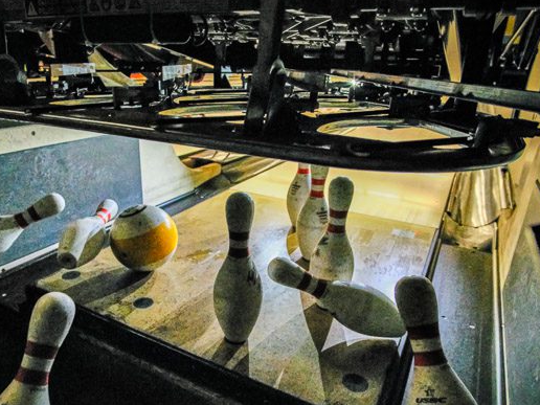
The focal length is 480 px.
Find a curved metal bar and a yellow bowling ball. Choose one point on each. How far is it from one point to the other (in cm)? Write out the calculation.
Curved metal bar: pixel (275, 148), depth ≈ 82.7 cm
Yellow bowling ball: pixel (143, 238), depth ≈ 145.1 cm
Gap in the image plane ≈ 39.1 cm
Depth gap = 145.1 − 82.7 = 62.4 cm
Total distance = √(gap in the image plane² + depth gap²) = √(39.1² + 62.4²) = 73.6 cm
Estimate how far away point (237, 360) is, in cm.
115.0
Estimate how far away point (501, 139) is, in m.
0.84
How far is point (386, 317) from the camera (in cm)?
116.9
